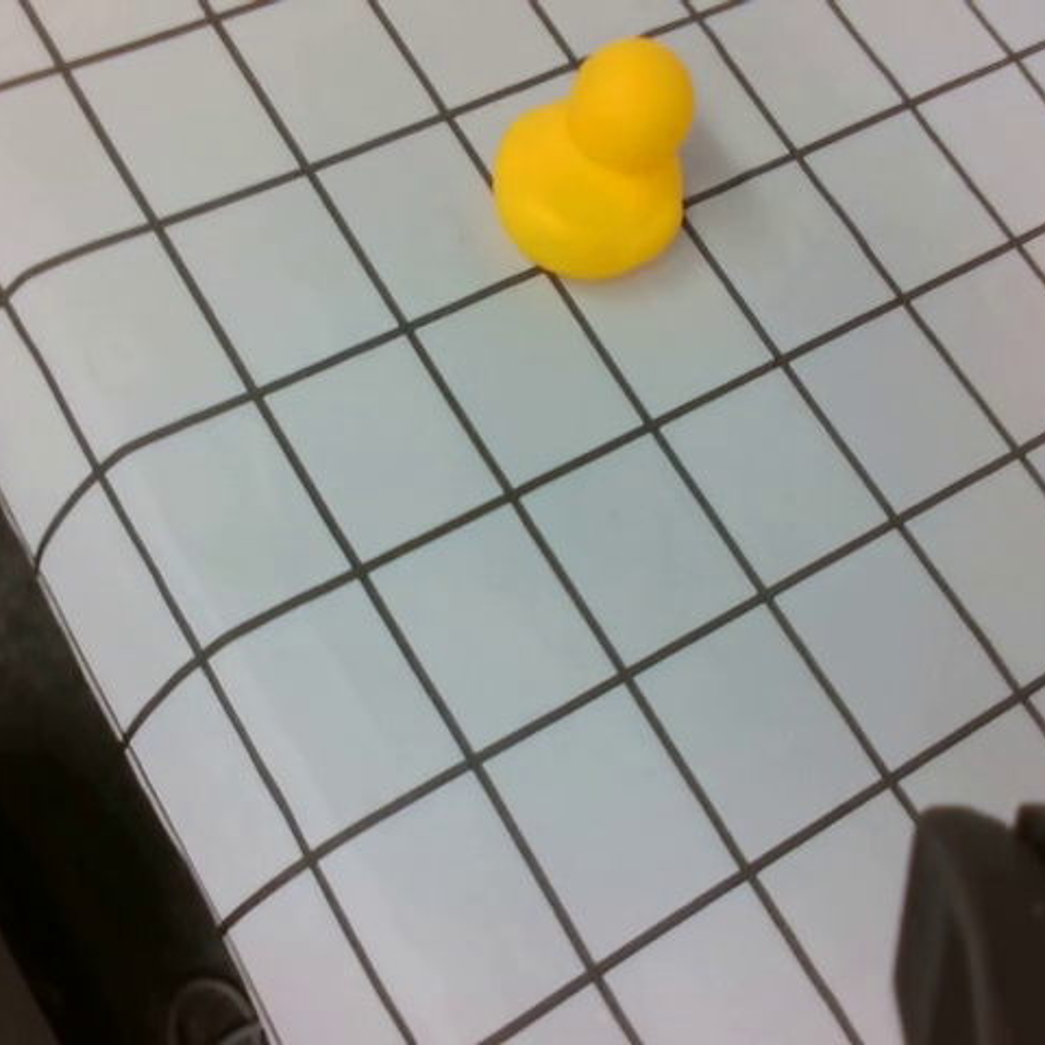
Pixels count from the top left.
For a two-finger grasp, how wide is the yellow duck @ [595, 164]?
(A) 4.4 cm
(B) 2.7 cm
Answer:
(A) 4.4 cm
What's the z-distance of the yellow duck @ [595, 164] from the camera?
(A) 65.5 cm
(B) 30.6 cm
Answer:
(B) 30.6 cm
